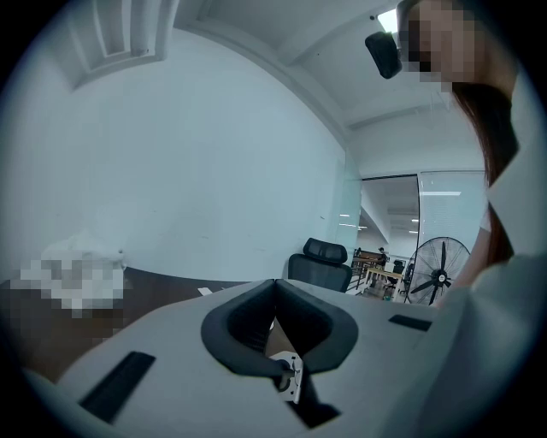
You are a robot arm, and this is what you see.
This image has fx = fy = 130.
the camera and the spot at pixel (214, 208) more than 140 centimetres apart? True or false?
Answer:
false
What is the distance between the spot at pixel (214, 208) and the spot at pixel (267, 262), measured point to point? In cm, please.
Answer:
57.4
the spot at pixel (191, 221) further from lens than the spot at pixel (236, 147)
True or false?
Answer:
false
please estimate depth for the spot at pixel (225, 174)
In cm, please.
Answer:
77.1
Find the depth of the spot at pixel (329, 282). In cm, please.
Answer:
101.2
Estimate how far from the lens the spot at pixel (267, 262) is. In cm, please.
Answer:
99.3
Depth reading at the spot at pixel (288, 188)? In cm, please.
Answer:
109.0
